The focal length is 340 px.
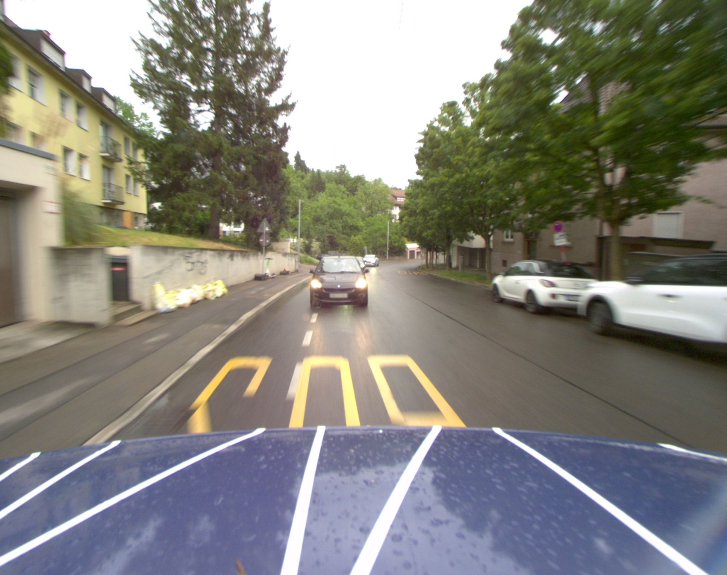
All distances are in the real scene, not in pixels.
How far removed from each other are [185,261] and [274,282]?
7.87m

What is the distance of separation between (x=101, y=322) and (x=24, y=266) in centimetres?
154

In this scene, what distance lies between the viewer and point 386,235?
76554mm

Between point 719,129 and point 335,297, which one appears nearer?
point 335,297

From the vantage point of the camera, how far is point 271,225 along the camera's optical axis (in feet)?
65.6

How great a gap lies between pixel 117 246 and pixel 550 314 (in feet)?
42.3

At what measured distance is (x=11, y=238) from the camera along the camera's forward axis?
497 centimetres

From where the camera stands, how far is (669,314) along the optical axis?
236 inches

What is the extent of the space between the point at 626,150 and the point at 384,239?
6736 cm

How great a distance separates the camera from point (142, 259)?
713 centimetres

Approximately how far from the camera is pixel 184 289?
9349 mm

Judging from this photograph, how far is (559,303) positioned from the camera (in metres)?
9.17

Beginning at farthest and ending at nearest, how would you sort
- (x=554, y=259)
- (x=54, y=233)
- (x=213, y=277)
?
(x=554, y=259)
(x=213, y=277)
(x=54, y=233)

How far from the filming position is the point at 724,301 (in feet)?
17.5

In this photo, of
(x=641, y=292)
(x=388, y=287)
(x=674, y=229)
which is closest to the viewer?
(x=641, y=292)

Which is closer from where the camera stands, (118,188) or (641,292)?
(641,292)

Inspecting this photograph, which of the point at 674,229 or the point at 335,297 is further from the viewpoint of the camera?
the point at 674,229

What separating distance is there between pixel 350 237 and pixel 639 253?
53.4 metres

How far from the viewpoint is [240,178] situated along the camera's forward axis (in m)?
18.3

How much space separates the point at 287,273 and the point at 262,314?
1407 centimetres

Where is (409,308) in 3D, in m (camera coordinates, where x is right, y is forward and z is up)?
(1.24, 10.26, -0.56)

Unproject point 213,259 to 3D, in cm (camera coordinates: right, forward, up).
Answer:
(-539, 1154, 100)

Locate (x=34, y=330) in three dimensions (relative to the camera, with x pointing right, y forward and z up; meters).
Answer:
(-5.74, 5.37, -0.76)
